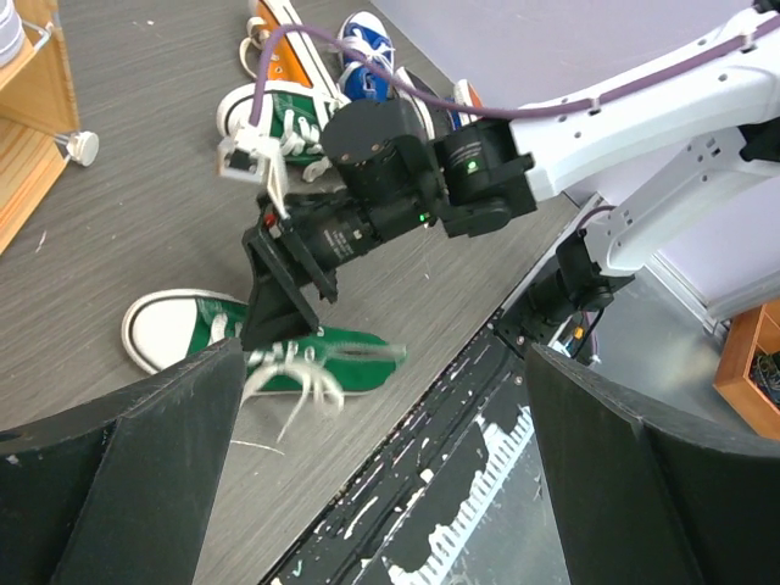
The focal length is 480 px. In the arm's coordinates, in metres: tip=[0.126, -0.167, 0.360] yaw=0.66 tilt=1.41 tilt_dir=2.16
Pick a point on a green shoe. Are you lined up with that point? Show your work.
Green shoe: pixel (354, 352)
Going straight down, the gripper lands at: (239, 487)
Error right in the image ~ 0.086 m
Error up in the image ~ 0.123 m
Image right, in the arm's axes = (cos(yaw), sin(yaw)) = (cos(0.66), sin(0.66)) = (0.790, 0.613)
Image up, in the arm's axes = (-sin(yaw), cos(yaw)) = (-0.613, 0.790)
Move = error right * image right + error up * image up = 0.086 * (0.790, 0.613) + 0.123 * (-0.613, 0.790) = (-0.007, 0.150) m
Target = tip + move = (0.126, -0.167) + (-0.007, 0.150) = (0.119, -0.017) m
Distance to move = sqrt((-0.007)**2 + 0.150**2) = 0.150 m
Lined up (within 0.02 m)? 0.150 >= 0.02, so no
